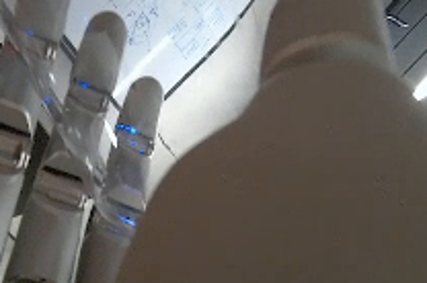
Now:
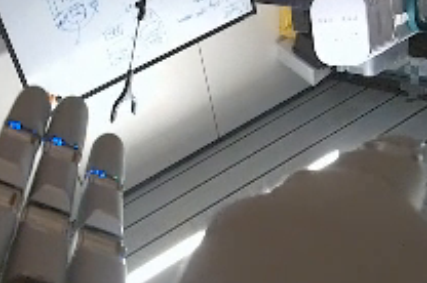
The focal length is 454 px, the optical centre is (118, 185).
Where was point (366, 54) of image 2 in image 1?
out of view
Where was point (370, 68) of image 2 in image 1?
out of view
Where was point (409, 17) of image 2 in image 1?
out of view
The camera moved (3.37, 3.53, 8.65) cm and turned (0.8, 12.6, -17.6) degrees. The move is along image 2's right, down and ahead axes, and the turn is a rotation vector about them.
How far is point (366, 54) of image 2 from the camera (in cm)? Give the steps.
Match in image 1: out of view, so can't triangulate
Estimated depth ≈ 186.0 cm
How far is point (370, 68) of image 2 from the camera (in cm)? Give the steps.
Match in image 1: out of view, so can't triangulate
Estimated depth ≈ 204.1 cm
